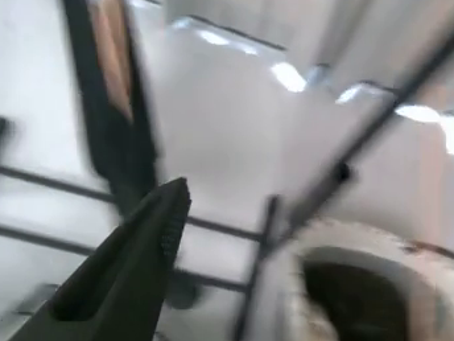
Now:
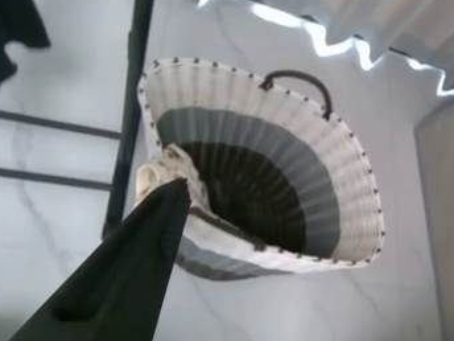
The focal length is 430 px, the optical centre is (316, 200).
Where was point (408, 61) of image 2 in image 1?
out of view
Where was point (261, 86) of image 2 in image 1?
[409, 249]
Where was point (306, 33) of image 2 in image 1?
[440, 130]
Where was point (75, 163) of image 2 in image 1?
[216, 260]
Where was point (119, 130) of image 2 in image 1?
[257, 229]
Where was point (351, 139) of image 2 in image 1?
out of view
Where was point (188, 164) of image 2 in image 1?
out of view
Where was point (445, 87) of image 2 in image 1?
out of view
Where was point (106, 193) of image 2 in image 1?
[239, 292]
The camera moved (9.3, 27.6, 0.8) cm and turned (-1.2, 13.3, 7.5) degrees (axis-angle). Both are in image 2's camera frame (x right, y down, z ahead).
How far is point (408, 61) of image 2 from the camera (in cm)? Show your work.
Same point in image 1: out of view, so can't triangulate
Depth by eye: about 168.1 cm
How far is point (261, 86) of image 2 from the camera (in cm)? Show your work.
Same point in image 1: (409, 249)
Lens distortion: small
Corrected for the turn = (409, 249) rotated by (1.2, -13.3, -7.5) degrees = (313, 233)
Disparity in y = 233 - 86 = 147 px
Pixels from centre = 233 - 200 = 33 px
Depth = (focal length * move down - pixels from centre * move ahead) / disparity = (430 * 27.6 - 33 * 0.8) / 147 = (11868 - 26.4) / 147 = 11841.6 / 147 = 80.6 cm
